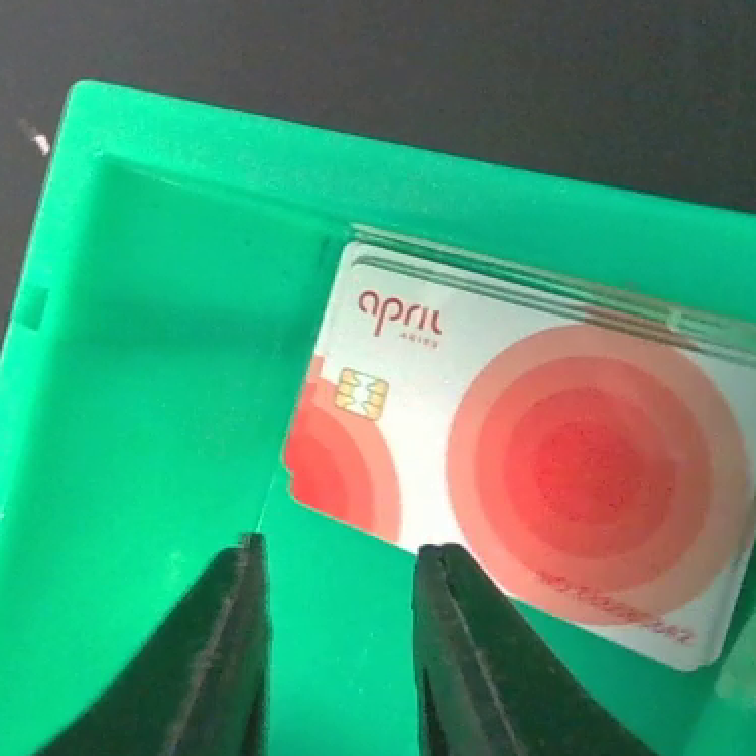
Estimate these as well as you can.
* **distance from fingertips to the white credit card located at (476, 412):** 7 centimetres
